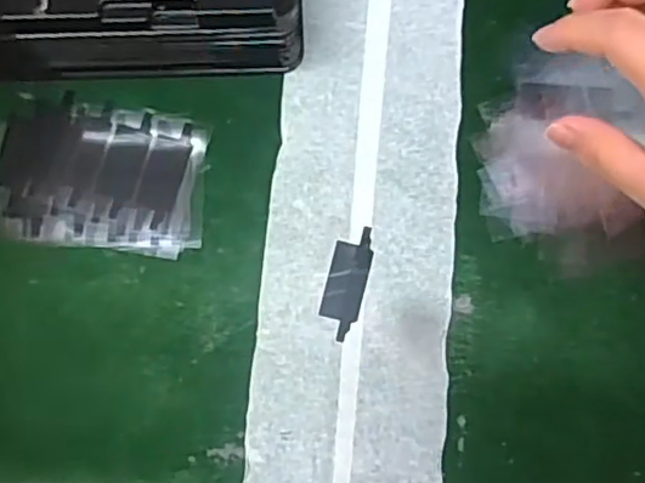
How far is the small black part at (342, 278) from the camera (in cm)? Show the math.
Edges: (365, 228), (338, 342)
Real span: about 5.6 cm
Span in the image = sqrt((365 - 338)^2 + (342 - 228)^2) = 117 px
Focal length: about 700 px
Distance from the camera = focal length * real span / span in the image = 700 * 5.6 / 117 = 33.5 cm
